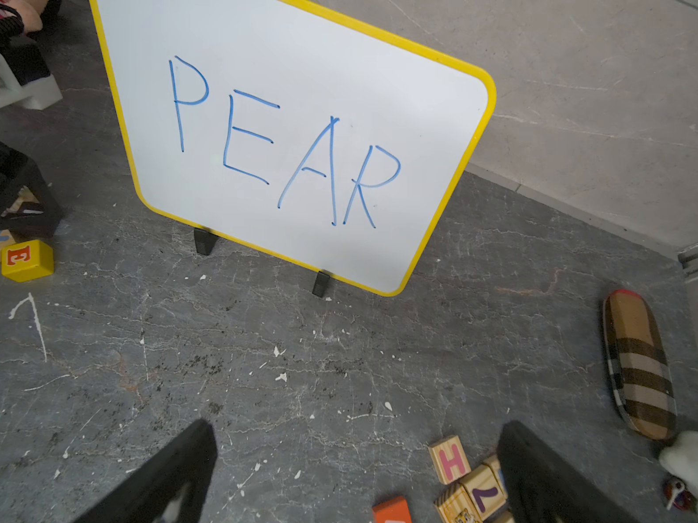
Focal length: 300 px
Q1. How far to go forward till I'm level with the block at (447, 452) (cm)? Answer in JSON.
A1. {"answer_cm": 11.7}

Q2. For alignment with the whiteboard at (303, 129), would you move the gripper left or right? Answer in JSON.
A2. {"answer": "left"}

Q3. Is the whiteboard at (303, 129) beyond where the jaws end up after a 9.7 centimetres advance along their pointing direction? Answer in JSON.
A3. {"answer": true}

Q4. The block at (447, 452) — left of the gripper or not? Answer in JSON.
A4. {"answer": false}

